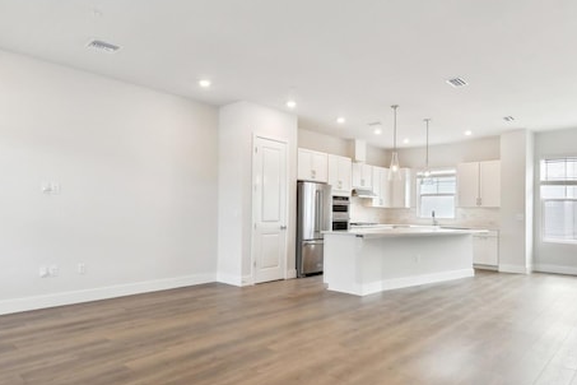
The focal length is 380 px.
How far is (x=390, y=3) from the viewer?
3.17 m

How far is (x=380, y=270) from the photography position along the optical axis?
5736mm

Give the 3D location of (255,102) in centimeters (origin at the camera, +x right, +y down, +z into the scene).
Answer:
(-53, -148, 642)

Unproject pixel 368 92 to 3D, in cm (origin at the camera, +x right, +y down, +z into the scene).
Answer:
(120, -147, 556)

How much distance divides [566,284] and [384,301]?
3.63m

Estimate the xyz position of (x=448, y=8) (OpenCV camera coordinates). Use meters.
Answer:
(1.38, -1.57, 3.19)

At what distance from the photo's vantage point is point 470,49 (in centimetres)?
394

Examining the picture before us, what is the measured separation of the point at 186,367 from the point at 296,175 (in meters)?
4.68

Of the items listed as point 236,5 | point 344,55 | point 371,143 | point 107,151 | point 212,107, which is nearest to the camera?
point 236,5

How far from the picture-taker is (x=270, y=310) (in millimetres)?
4651

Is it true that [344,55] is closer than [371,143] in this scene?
Yes

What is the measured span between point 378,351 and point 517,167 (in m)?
6.14

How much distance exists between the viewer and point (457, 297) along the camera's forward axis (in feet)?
17.2

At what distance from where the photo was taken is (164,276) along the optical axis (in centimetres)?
598

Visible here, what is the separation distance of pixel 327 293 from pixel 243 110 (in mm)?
3245

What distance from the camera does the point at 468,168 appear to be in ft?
27.6

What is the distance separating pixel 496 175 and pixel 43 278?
26.9 feet

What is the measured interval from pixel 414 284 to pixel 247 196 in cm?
312

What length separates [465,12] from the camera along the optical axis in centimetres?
323

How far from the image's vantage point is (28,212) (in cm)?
477

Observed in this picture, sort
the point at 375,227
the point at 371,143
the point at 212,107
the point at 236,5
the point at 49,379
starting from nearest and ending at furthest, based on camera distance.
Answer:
the point at 49,379, the point at 236,5, the point at 212,107, the point at 375,227, the point at 371,143

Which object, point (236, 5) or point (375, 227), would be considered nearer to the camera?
point (236, 5)

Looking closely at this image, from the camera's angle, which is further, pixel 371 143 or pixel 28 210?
pixel 371 143
